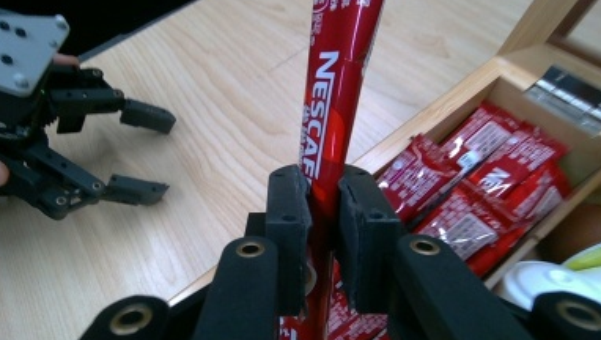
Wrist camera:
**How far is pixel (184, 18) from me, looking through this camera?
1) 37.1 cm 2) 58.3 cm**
1)

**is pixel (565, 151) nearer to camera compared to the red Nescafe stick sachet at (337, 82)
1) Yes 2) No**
2)

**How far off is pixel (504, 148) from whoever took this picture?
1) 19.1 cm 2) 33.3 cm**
1)

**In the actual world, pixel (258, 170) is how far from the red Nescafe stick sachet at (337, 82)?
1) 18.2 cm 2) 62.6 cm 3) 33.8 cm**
1)

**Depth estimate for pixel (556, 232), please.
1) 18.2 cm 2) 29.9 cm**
1)

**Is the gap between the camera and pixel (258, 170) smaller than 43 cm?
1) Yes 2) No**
1)

